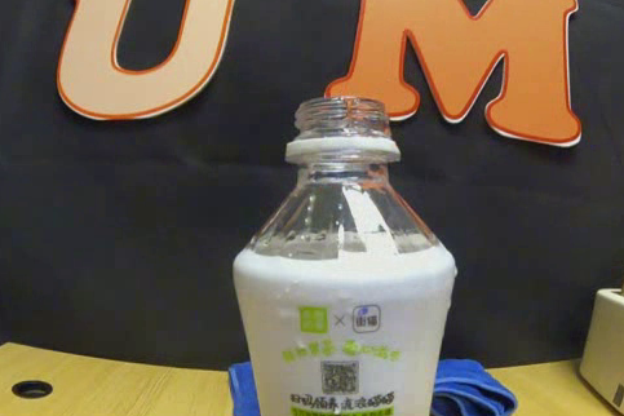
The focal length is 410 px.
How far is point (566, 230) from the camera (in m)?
0.506
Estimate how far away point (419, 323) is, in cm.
9.0
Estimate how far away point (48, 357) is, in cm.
44.8
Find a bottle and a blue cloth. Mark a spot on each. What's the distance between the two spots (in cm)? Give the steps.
Bottle: at (345, 268), depth ≈ 8.4 cm
Blue cloth: at (472, 397), depth ≈ 38.2 cm
Difference in the image plane ≈ 21.7 cm
Depth difference = 38.2 - 8.4 = 29.8 cm
Total distance = sqrt(difference in the image plane^2 + depth difference^2) = sqrt(21.7^2 + 29.8^2) = 36.9 cm
